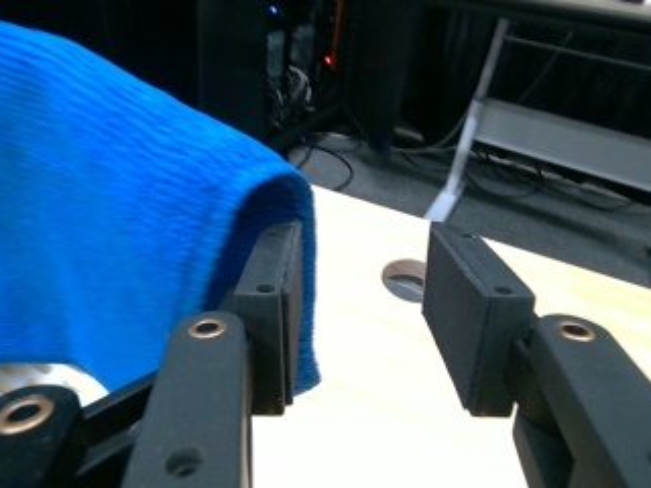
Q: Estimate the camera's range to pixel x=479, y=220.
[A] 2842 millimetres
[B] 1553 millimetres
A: [B] 1553 millimetres
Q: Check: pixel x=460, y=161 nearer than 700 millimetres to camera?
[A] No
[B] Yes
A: [A] No
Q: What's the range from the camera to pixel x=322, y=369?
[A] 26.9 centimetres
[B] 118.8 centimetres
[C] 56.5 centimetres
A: [A] 26.9 centimetres
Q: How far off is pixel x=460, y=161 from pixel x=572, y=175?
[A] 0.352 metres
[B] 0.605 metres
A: [B] 0.605 metres
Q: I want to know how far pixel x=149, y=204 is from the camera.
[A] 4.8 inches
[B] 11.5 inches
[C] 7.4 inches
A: [A] 4.8 inches
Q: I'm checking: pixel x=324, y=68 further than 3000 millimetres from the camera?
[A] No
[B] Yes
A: [A] No
